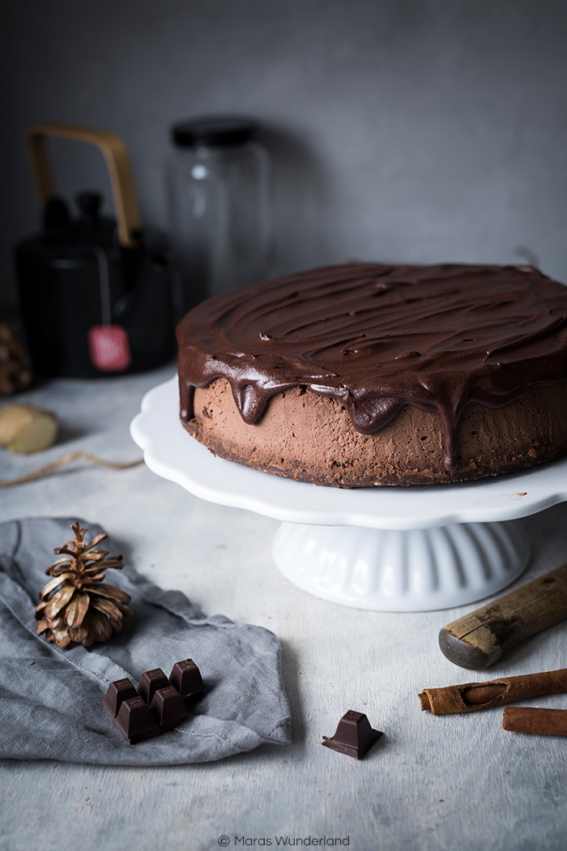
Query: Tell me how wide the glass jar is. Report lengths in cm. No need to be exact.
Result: 8
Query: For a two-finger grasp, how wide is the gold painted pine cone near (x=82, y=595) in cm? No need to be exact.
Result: 4
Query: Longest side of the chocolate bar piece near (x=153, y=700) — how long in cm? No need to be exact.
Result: 4
